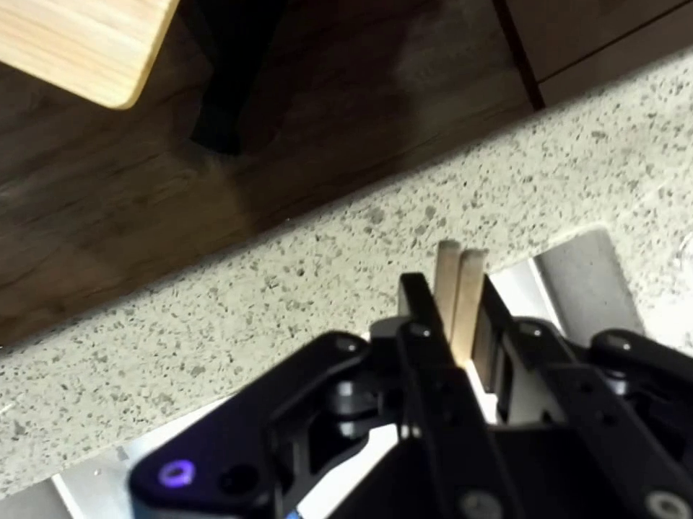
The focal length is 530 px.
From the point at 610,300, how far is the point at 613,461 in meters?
0.383

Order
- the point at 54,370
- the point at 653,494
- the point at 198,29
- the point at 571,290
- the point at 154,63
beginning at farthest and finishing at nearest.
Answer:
1. the point at 154,63
2. the point at 198,29
3. the point at 571,290
4. the point at 54,370
5. the point at 653,494

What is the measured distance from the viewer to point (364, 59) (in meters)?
1.161

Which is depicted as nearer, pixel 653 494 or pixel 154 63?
pixel 653 494

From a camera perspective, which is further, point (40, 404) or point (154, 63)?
point (154, 63)

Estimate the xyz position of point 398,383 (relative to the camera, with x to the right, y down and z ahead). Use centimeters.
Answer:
(1.2, 2.8, 12.1)

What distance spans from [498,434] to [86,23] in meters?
0.414

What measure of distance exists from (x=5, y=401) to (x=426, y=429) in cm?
36.3

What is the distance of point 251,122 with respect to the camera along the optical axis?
1155 millimetres

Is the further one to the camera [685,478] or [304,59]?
[304,59]

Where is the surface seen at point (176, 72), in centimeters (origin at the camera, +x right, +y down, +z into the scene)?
(-36.1, -39.9, 113.4)

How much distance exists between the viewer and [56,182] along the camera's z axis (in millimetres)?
1137

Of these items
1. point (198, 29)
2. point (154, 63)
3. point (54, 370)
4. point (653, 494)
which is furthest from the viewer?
point (154, 63)

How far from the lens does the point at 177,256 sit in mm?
1170

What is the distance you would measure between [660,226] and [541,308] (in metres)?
0.175

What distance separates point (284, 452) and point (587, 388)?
0.187 feet

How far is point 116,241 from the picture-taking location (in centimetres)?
115.8

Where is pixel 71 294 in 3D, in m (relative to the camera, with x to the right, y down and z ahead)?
(-0.599, 0.076, 1.161)

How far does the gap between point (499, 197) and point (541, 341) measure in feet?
0.838

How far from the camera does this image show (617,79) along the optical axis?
0.372 metres

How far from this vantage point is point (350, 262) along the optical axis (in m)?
0.360

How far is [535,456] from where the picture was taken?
0.089 meters

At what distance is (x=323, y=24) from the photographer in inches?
45.18
